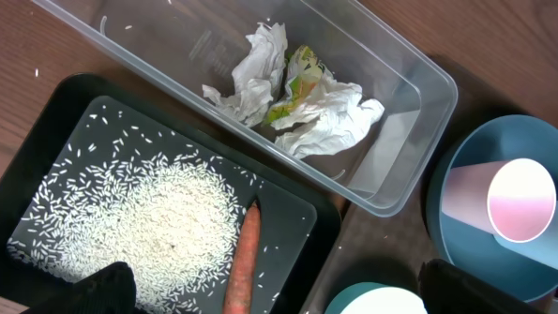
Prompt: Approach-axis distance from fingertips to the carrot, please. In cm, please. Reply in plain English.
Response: 13.3 centimetres or so.

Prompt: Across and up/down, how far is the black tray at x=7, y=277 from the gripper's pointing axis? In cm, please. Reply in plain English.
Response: It's 22.6 centimetres left and 12.3 centimetres down in the gripper's frame.

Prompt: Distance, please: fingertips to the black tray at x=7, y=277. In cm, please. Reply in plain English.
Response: I'd put it at 28.3 centimetres.

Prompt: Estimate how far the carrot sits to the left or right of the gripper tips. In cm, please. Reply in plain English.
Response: That's 3.3 centimetres left.

